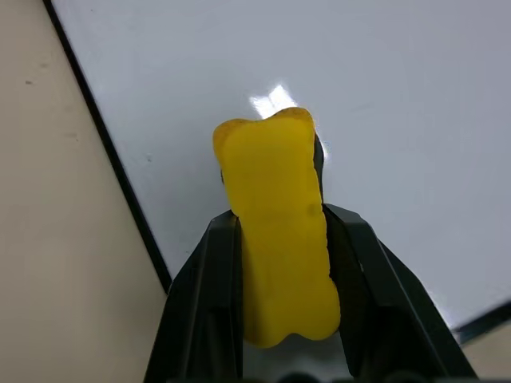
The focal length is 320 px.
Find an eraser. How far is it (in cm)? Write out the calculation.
Location: (279, 231)
Edges: (261, 120), (297, 334)
Apparent span = √((297 − 261)² + (334 − 120)²) = 217 px
Physical span ≈ 5.8 cm
Distance from the camera = focal length × physical span ÷ apparent span = 320 × 5.8 ÷ 217 = 8.6 cm
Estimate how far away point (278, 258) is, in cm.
8.0
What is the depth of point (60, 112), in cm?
12.3
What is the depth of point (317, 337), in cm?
7.9
